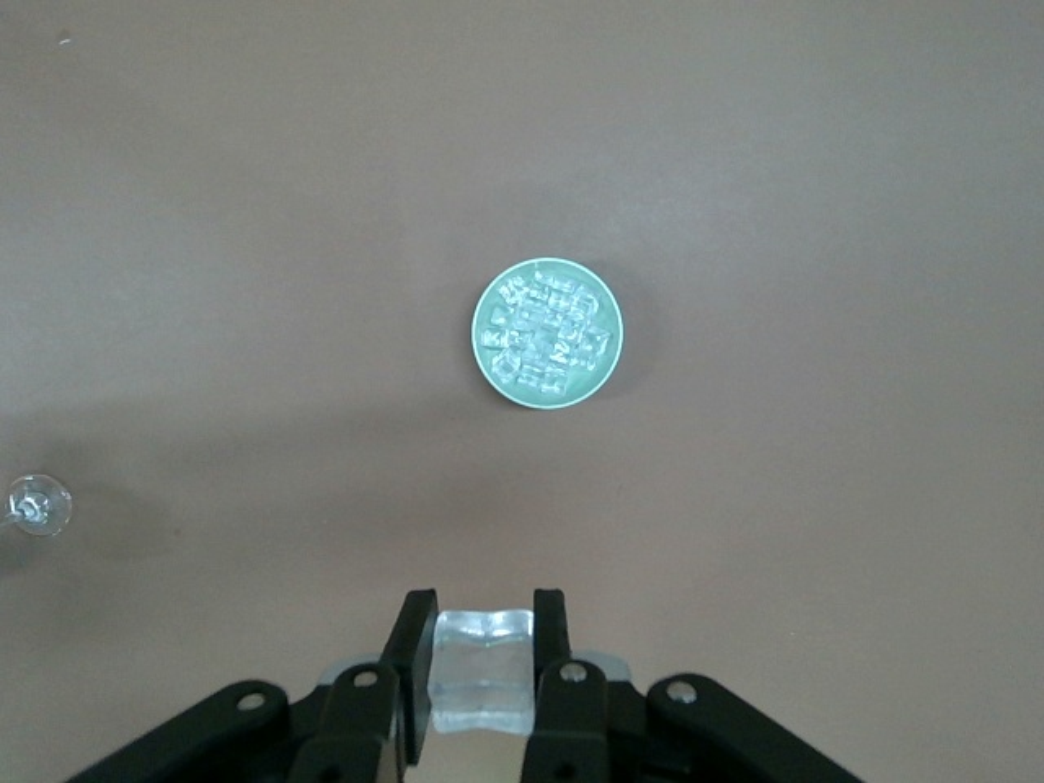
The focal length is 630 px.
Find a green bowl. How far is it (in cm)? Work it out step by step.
Position in the image: (547, 335)
Endpoints: (478, 368), (616, 299)
Apparent span = √((616 − 478)² + (368 − 299)²) = 154 px
Real span ≈ 13.8 cm
Distance from the camera = focal length × real span / apparent span = 630 × 13.8 / 154 = 56.5 cm
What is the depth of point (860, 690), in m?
0.668
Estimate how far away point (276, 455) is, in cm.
64.4
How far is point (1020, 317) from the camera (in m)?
0.600
